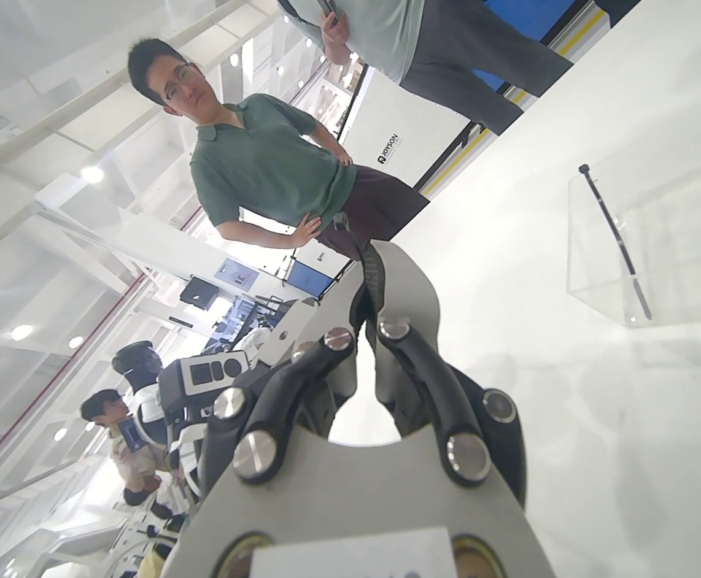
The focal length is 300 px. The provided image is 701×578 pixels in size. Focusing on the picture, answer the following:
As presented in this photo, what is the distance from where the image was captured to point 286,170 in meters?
0.94

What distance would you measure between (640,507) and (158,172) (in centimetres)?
466.2

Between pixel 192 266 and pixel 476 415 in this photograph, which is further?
pixel 192 266

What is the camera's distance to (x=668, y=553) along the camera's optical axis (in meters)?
0.10

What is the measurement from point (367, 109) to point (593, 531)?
267.3cm

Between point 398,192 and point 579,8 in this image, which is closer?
point 398,192

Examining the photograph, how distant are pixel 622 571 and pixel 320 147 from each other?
112.9 centimetres

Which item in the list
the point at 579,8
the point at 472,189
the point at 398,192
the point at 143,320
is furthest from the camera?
the point at 143,320

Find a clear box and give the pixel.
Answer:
[681, 232]

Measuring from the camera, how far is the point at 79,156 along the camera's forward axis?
9.113 feet

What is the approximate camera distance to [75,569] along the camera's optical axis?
11.257 ft

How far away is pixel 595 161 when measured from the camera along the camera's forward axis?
0.21 metres

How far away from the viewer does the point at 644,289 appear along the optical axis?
12.8 centimetres

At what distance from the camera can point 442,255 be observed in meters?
0.40

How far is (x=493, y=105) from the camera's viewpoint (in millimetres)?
992

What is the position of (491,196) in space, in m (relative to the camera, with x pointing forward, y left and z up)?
(0.343, -0.187, 0.121)

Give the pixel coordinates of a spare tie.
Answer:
(616, 230)

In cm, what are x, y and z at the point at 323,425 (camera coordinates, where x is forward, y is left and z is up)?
(8.7, 0.7, -4.0)

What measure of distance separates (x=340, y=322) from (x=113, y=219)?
4147 mm
